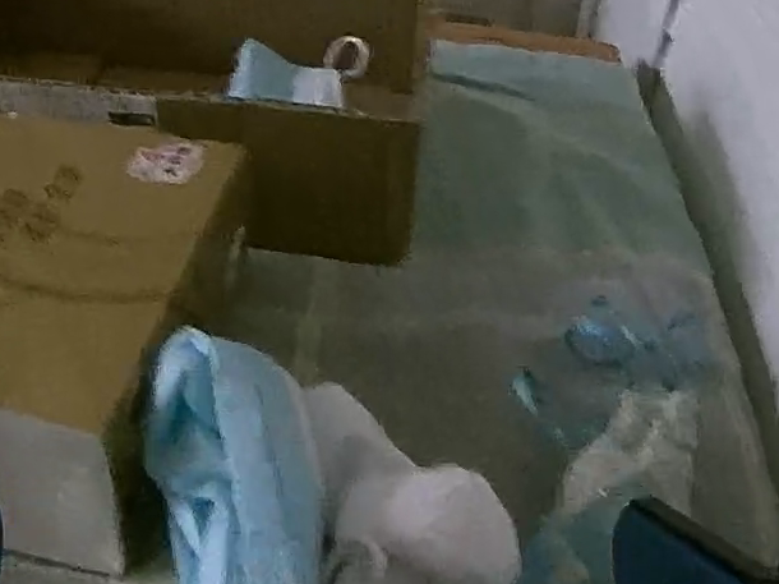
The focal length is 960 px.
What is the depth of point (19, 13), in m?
0.446
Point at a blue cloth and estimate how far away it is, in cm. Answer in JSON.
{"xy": [226, 432], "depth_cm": 21.0}
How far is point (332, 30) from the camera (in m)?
0.426
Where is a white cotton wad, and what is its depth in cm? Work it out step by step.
Location: (418, 536)
Edges: (331, 537), (510, 521)
Size in pixels = √((510 − 331)² + (537 − 521)²) = 180 px
Real size ≈ 4.1 cm
Distance from the camera = focal length × real size ÷ size in pixels = 960 × 4.1 ÷ 180 = 21.9 cm
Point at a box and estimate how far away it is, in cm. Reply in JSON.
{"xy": [27, 23], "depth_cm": 44.9}
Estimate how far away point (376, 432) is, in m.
0.245
